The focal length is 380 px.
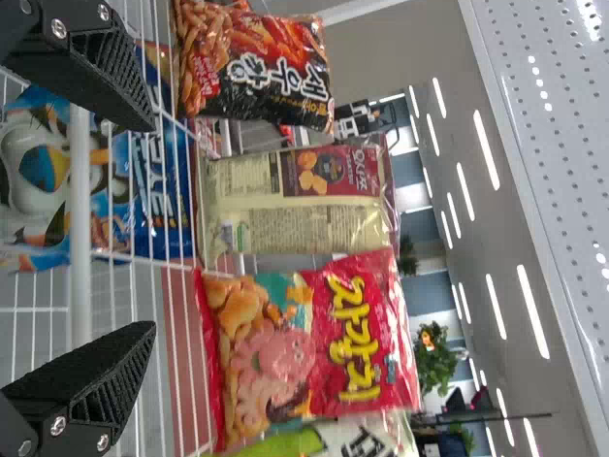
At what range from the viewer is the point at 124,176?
0.43m

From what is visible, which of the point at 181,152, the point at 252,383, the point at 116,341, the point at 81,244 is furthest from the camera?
the point at 181,152

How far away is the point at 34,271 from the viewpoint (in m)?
0.47

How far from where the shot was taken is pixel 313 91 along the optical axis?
47.5 cm

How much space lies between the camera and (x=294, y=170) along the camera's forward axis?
42.4cm

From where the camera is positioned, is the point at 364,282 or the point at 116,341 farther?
the point at 364,282

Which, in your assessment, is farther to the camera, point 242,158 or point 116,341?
point 242,158

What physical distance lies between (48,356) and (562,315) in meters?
0.64

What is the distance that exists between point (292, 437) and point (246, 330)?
0.11 meters

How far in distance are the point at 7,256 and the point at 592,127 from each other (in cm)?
66.9

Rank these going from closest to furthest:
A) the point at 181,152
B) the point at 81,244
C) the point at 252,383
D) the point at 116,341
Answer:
the point at 116,341, the point at 81,244, the point at 252,383, the point at 181,152

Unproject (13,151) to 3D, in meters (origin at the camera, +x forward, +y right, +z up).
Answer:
(0.419, -0.322, 0.085)

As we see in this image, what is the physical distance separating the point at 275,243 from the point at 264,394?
0.507 ft

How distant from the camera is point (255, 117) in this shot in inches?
18.52

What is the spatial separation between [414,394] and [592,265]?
0.22 meters

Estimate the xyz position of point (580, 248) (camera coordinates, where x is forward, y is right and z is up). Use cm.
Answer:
(38.2, 28.0, -2.1)

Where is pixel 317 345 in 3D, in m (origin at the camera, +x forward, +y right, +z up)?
(0.367, 0.013, -0.113)

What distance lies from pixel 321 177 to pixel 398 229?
11.2 cm

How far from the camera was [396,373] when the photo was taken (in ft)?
1.28

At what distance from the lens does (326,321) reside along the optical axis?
1.229ft

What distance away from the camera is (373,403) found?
0.38 metres

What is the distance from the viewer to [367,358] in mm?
378
